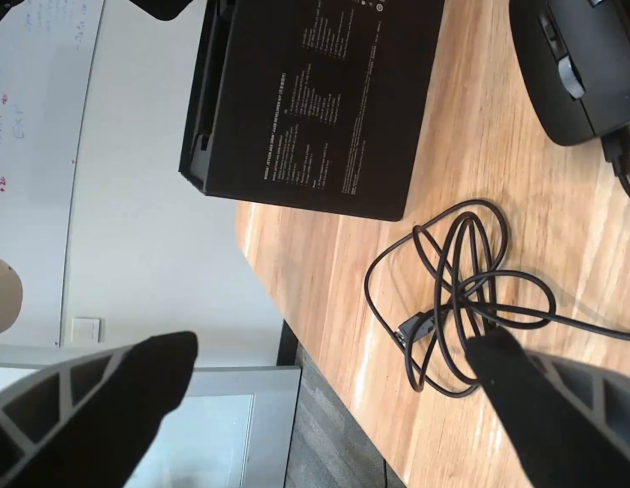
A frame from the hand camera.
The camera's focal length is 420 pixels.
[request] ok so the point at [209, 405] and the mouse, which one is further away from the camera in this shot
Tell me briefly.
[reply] The point at [209, 405] sits farther back.
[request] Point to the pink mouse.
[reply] This image doesn't seem to have a pink mouse in it.
